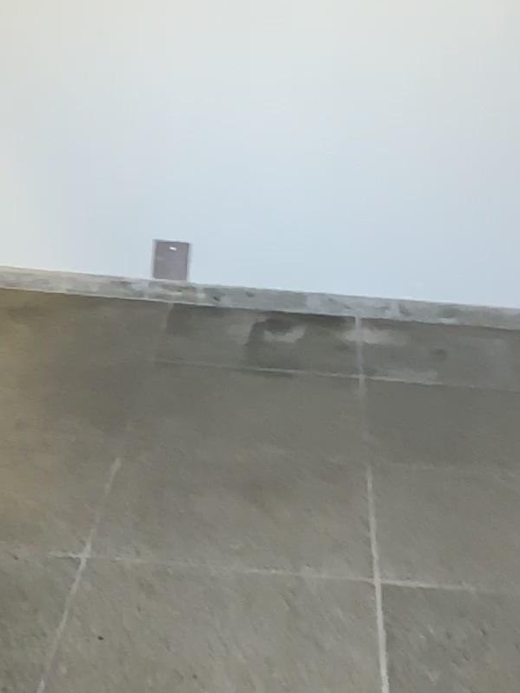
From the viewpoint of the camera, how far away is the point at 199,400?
417cm

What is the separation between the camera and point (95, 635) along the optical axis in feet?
9.47

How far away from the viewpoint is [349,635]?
117 inches

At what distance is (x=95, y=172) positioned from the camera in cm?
496

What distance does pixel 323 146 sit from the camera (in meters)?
4.90

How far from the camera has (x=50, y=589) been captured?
3050 mm

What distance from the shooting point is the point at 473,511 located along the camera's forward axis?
3.59 metres
